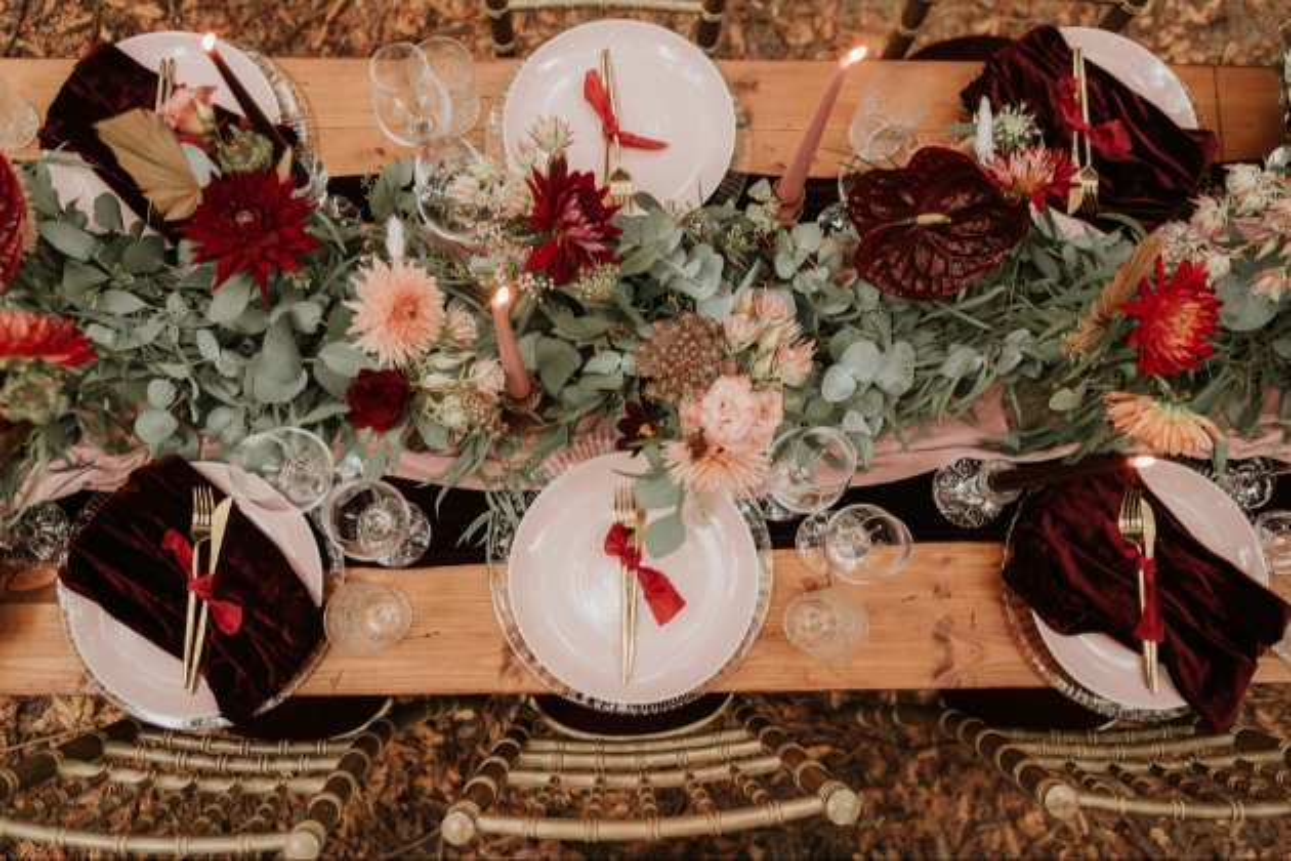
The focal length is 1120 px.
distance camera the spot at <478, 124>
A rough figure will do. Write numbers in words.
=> one hundred twenty-seven centimetres
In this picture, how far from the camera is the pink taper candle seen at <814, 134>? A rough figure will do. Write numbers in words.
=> one hundred one centimetres
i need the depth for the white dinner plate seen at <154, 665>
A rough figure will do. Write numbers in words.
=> one hundred fifteen centimetres
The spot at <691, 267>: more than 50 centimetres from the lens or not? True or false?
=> true
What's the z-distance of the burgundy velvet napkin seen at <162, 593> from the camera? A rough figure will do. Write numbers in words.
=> one hundred thirteen centimetres
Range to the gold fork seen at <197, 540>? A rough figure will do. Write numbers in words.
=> one hundred thirteen centimetres
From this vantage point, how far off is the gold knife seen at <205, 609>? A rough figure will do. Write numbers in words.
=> one hundred thirteen centimetres
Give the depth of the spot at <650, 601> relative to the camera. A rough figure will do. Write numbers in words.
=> one hundred fourteen centimetres
